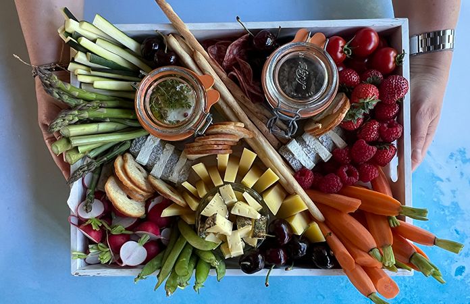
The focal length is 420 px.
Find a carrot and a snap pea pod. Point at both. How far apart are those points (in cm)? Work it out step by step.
Carrot: pixel (381, 203), depth ≈ 50.3 cm
Snap pea pod: pixel (171, 261), depth ≈ 51.3 cm
Gap in the image plane ≈ 26.5 cm
Depth gap = 51.3 − 50.3 = 1.0 cm
Distance = √(gap in the image plane² + depth gap²) = √(26.5² + 1.0²) = 26.5 cm
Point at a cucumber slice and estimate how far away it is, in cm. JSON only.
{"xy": [105, 53], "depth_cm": 49.6}
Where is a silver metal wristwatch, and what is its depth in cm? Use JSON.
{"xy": [432, 42], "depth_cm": 55.2}
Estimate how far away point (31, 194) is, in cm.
60.3
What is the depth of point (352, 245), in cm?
51.1
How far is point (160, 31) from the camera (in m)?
0.515
